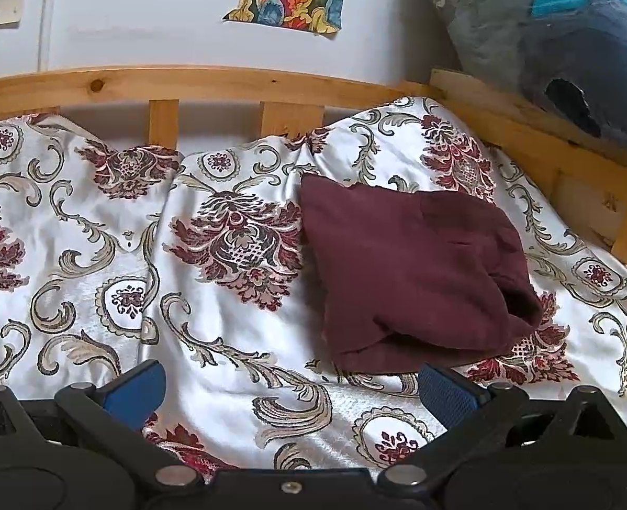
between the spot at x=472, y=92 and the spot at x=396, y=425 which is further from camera The spot at x=472, y=92
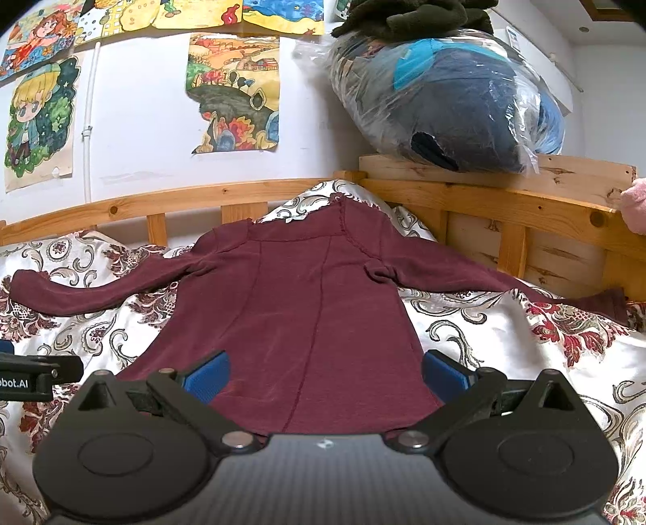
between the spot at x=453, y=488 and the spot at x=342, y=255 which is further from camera The spot at x=342, y=255
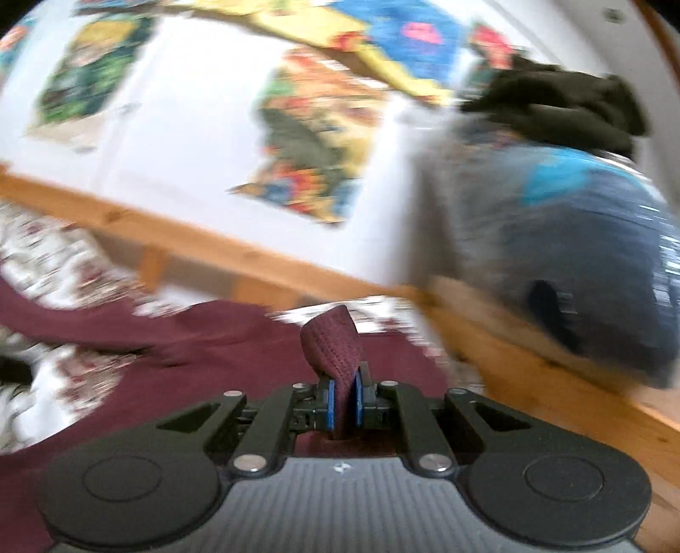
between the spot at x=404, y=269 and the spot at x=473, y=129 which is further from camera The spot at x=404, y=269
